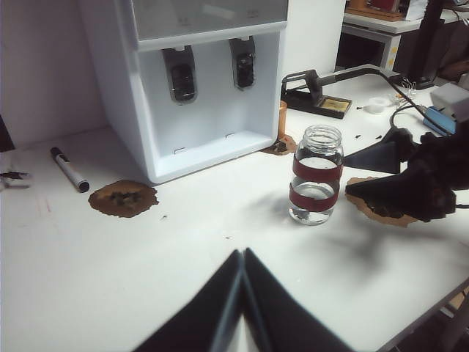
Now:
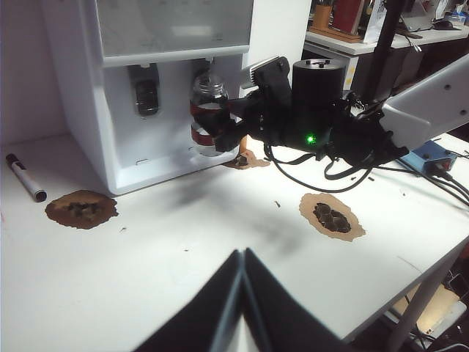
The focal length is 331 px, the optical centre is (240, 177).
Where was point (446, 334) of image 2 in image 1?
out of view
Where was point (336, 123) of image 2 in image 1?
moved
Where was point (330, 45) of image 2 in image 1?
[370, 25]
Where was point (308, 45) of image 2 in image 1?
[346, 28]
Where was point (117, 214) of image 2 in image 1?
[158, 202]
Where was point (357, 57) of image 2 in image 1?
[399, 36]
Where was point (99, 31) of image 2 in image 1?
[133, 13]
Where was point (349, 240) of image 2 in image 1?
[404, 226]
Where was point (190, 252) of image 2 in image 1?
[231, 240]
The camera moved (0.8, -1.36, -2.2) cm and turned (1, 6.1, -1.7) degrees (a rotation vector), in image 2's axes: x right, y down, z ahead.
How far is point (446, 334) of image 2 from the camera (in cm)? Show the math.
Match in image 1: out of view, so can't triangulate
Depth ≈ 110.0 cm
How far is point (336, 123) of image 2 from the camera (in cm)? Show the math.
Match in image 1: it moved, so can't triangulate
Depth ≈ 41.1 cm
